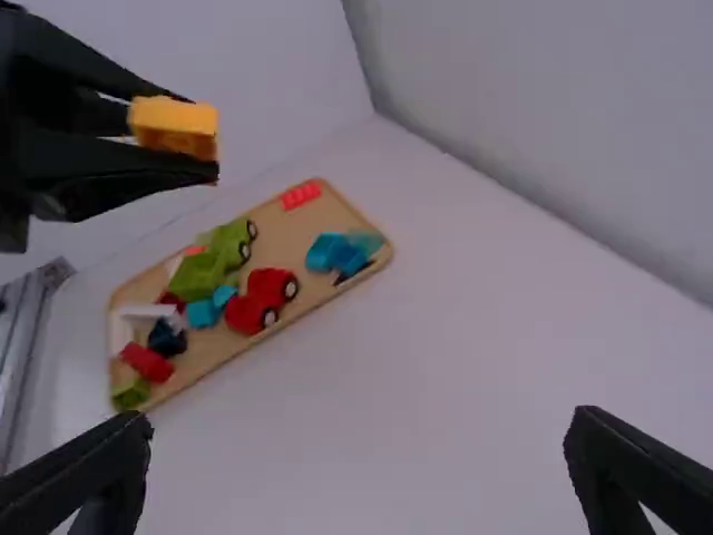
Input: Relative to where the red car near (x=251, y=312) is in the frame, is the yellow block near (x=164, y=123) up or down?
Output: up
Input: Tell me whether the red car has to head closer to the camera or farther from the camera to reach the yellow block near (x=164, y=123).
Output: closer
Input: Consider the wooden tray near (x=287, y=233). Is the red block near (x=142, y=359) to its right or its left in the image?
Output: left
